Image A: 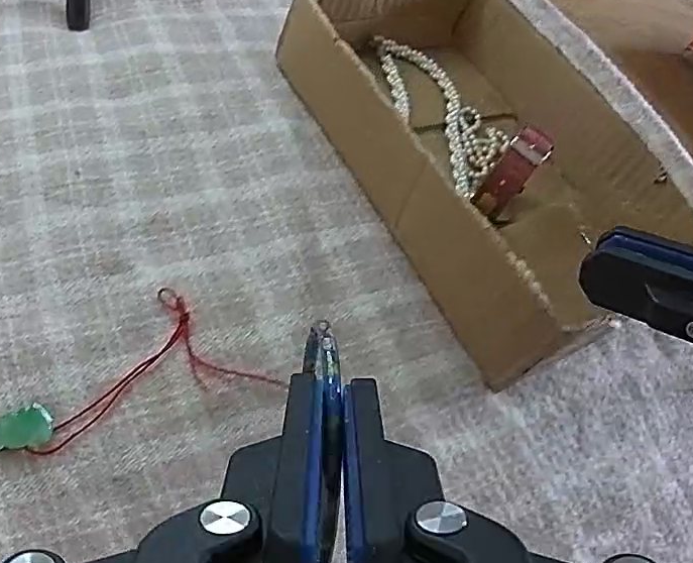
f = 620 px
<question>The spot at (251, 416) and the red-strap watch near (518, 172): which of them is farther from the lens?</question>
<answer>The red-strap watch near (518, 172)</answer>
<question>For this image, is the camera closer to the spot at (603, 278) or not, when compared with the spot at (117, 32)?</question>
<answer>Yes</answer>
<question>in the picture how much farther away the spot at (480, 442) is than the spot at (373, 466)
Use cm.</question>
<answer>~18.8 centimetres</answer>
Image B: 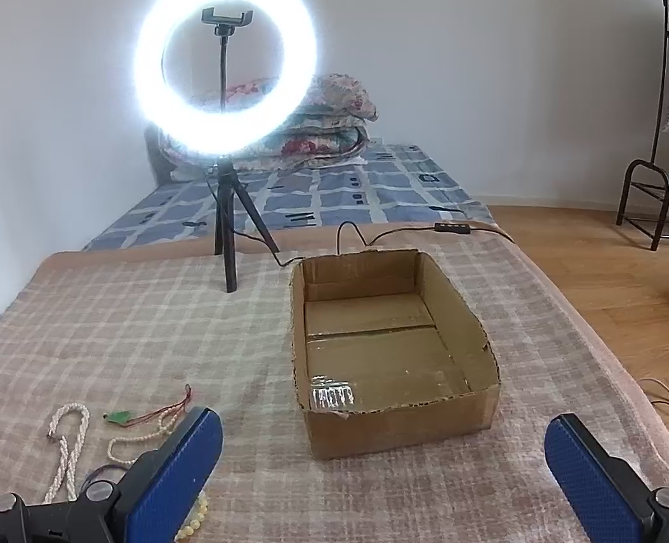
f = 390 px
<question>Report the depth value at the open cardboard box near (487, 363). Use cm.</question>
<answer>~32.9 centimetres</answer>
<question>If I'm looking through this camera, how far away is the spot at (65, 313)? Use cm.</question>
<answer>~54.0 centimetres</answer>
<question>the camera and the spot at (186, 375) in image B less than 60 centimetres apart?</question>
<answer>Yes</answer>
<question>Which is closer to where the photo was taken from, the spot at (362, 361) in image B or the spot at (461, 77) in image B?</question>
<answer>The spot at (362, 361) in image B</answer>
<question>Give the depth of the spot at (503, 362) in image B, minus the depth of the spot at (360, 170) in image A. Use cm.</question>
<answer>5.7 centimetres</answer>
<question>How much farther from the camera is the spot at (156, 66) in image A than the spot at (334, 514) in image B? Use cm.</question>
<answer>9.2 centimetres</answer>
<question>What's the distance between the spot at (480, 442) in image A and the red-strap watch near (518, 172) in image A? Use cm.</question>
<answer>~14.3 centimetres</answer>
